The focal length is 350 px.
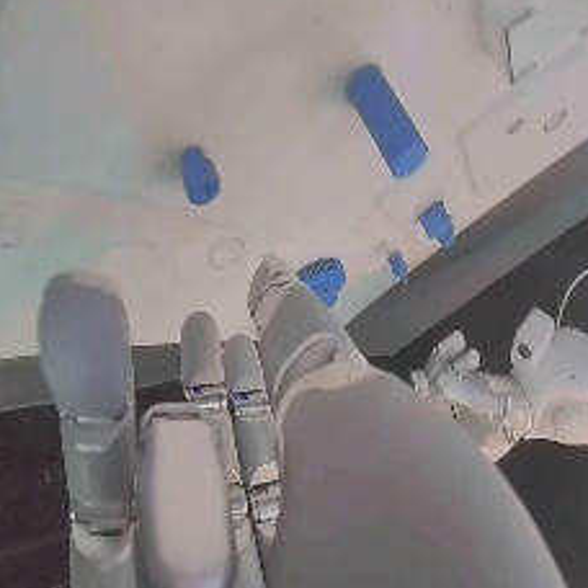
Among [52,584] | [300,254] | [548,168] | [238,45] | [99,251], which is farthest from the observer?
[52,584]

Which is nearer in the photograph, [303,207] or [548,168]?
[303,207]

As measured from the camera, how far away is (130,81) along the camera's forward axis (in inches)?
4.25

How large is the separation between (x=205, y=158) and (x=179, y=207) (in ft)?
0.12

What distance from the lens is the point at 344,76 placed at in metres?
0.15

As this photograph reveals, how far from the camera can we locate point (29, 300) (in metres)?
0.15

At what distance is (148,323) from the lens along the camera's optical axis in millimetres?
235

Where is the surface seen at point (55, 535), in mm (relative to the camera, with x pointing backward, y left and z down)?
(-556, 513, 355)

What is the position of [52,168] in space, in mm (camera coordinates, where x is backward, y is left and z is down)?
(-114, 87, -42)

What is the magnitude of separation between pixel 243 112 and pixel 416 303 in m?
0.48

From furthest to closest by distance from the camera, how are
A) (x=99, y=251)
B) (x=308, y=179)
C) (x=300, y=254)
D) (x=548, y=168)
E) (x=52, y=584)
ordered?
(x=52, y=584) → (x=548, y=168) → (x=300, y=254) → (x=308, y=179) → (x=99, y=251)

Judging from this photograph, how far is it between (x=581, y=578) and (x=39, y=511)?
153.3 cm

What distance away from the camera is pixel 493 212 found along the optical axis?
370 millimetres

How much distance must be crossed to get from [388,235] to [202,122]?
0.673ft

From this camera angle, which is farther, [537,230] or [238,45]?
[537,230]

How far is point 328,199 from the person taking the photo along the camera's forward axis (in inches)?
8.85

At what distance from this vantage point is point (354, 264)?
322 mm

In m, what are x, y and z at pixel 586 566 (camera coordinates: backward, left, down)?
(-0.705, -0.954, 0.640)

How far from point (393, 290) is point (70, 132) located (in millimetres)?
399

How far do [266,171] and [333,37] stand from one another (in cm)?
6.4

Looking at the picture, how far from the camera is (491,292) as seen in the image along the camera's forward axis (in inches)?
28.53

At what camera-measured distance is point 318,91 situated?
151mm
